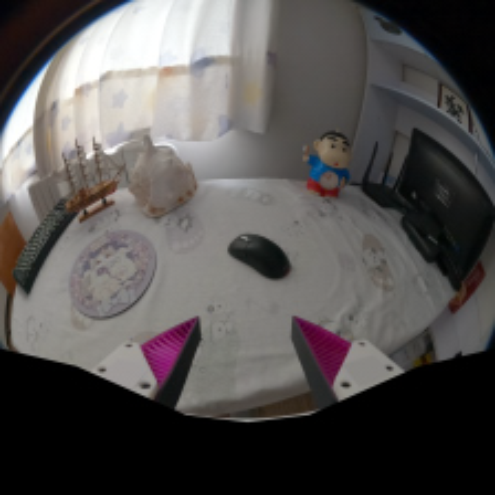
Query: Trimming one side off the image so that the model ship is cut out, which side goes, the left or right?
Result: Left
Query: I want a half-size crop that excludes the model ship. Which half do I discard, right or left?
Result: Left
